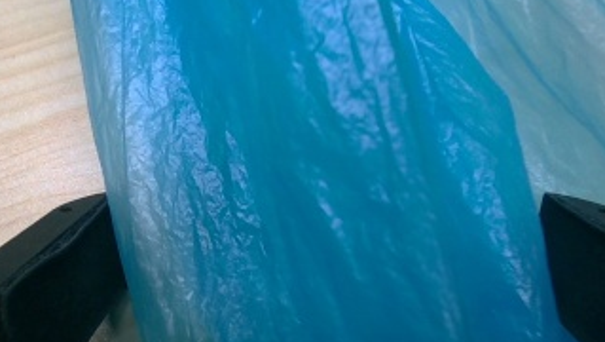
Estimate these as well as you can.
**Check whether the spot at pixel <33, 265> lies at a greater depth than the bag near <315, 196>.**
Nope.

